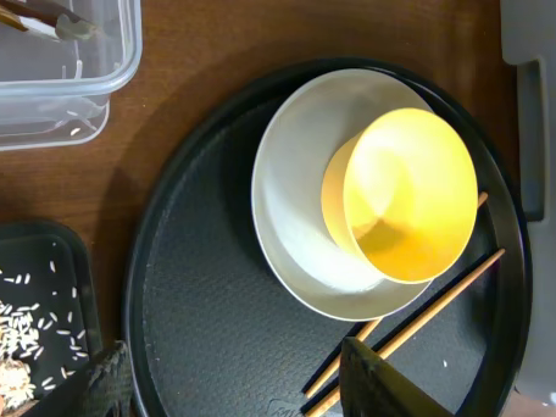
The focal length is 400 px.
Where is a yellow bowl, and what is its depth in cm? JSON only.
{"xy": [399, 187], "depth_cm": 32.3}
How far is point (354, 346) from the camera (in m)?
0.087
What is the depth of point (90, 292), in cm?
24.4
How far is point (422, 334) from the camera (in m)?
0.343
